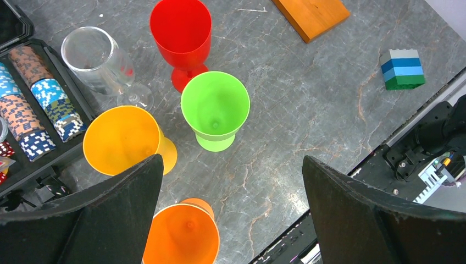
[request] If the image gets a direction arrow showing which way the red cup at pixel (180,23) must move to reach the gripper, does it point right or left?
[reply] right
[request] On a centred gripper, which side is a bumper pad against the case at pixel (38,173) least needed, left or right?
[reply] right
